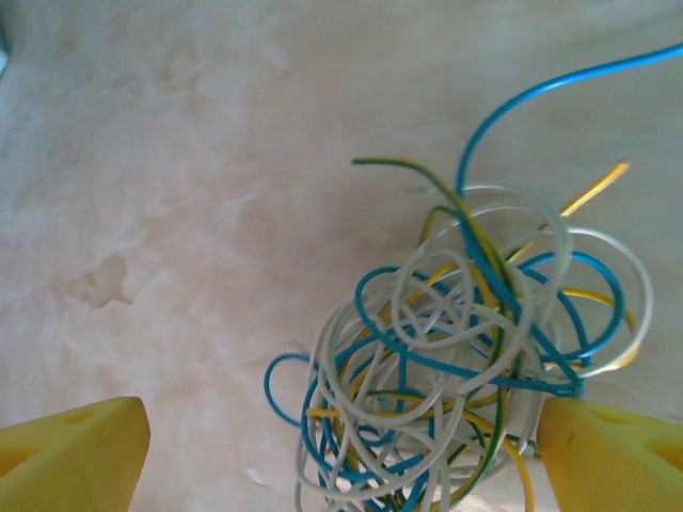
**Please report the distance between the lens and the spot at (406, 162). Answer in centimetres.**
I'd estimate 13.6 centimetres.

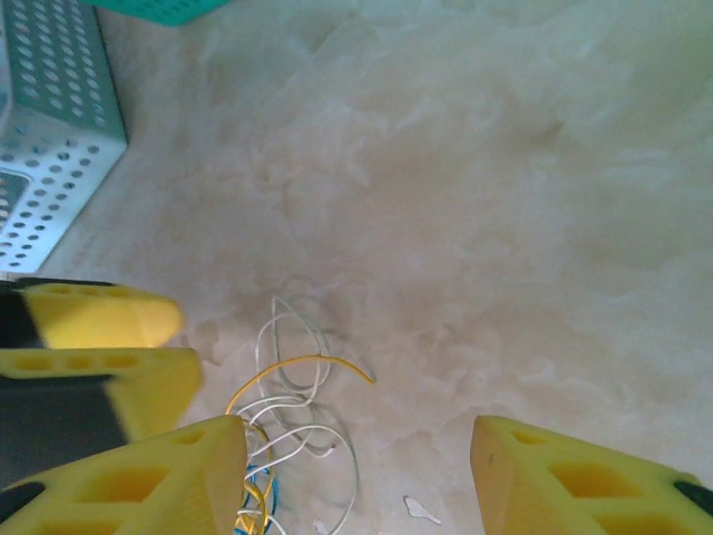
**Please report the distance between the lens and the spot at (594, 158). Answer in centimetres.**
I'd estimate 15.2 centimetres.

